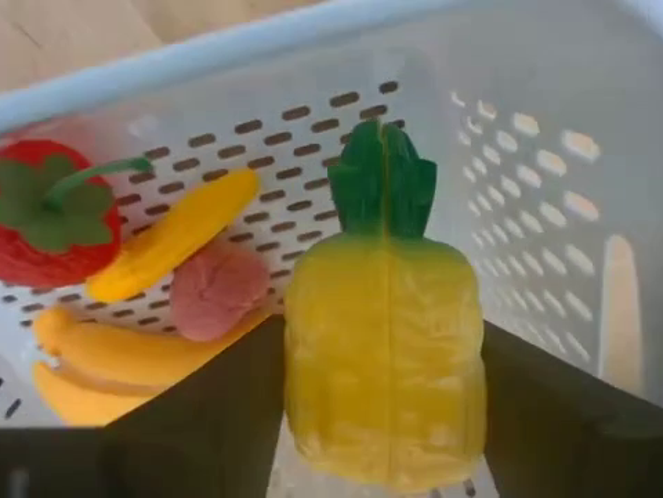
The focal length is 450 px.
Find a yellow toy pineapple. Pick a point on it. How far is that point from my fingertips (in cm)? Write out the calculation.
Where the fingertips would meet: at (378, 328), depth ~ 10.9 cm
Yellow toy pineapple: at (379, 345), depth ~ 8.3 cm
Forward = object depth - fingertip depth = 8.3 - 10.9 = -2.6 cm
Right of the fingertips ~ -0.2 cm
Down from the fingertips ~ -0.1 cm
Distance = sqrt(forward**2 + right**2 + down**2) = sqrt((-2.6)**2 + (-0.2)**2 + (-0.1)**2) = 2.6 cm
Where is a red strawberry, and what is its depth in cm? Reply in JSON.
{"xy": [28, 215], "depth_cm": 10.9}
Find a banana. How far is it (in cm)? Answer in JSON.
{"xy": [104, 367], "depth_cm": 14.3}
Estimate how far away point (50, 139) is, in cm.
12.8
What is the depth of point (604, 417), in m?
0.060
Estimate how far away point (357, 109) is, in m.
0.130
